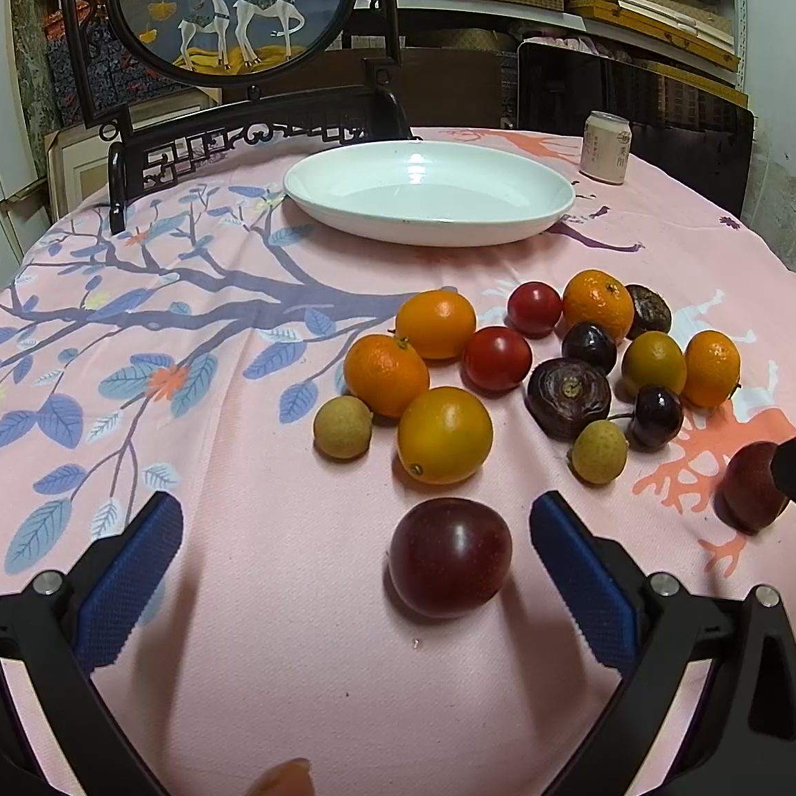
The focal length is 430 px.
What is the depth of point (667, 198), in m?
0.41
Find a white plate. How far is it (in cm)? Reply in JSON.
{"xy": [409, 193], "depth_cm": 37.8}
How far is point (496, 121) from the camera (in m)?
1.06
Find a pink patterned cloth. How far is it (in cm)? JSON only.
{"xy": [174, 353], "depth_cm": 23.0}
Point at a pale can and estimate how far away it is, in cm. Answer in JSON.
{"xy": [605, 152], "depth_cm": 41.6}
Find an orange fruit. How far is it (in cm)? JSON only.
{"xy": [386, 374], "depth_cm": 17.2}
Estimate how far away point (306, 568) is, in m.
0.14
